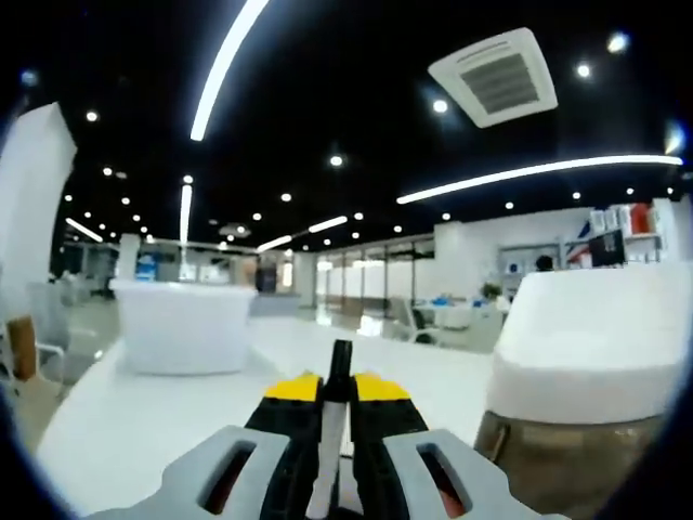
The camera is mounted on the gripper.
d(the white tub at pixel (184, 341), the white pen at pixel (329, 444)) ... 53 cm
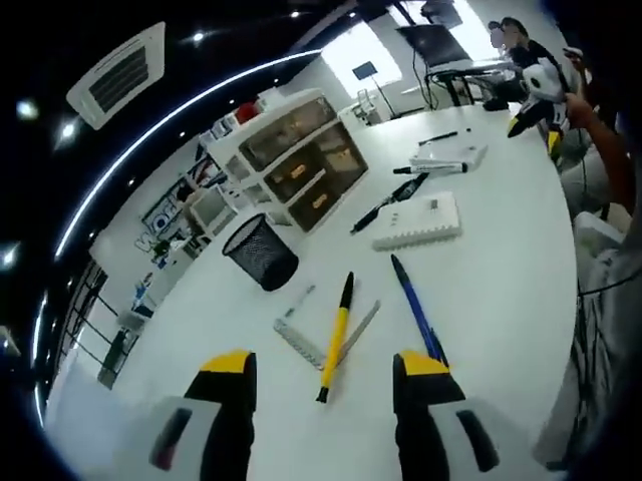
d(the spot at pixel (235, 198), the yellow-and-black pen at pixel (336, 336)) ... 272 cm
